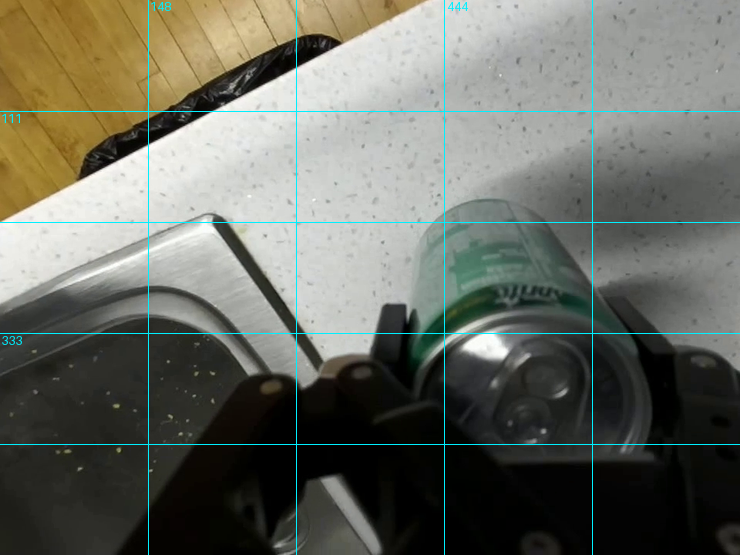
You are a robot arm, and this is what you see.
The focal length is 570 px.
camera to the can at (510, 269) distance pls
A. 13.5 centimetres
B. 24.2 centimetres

A

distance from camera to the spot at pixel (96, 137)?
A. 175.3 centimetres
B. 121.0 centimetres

B

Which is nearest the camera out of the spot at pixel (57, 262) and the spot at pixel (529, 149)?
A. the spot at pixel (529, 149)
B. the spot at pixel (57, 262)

A

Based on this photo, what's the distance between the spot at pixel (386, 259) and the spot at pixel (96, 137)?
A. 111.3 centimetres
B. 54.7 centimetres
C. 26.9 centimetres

A

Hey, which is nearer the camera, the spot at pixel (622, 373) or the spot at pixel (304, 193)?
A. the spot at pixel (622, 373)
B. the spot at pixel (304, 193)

A

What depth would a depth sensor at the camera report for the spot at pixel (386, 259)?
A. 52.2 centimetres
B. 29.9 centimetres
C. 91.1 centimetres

B

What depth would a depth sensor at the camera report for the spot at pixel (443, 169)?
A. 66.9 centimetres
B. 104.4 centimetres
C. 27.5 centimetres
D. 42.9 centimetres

C

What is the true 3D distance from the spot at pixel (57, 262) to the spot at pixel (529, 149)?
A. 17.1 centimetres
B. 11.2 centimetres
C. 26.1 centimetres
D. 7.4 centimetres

C

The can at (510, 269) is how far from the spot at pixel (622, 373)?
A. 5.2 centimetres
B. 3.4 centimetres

B

